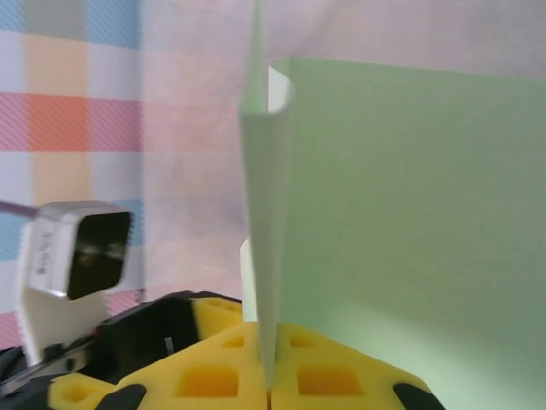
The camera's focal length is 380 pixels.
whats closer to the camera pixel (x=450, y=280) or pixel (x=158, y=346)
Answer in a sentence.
In this photo, of pixel (x=450, y=280) and pixel (x=158, y=346), the one closer to the camera is pixel (x=450, y=280).
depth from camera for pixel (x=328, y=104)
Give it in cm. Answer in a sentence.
The camera's distance to pixel (x=328, y=104) comes out to 18.2 centimetres.
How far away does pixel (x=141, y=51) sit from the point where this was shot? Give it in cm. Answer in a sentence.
From where the picture was taken, pixel (x=141, y=51) is about 60.1 centimetres away.
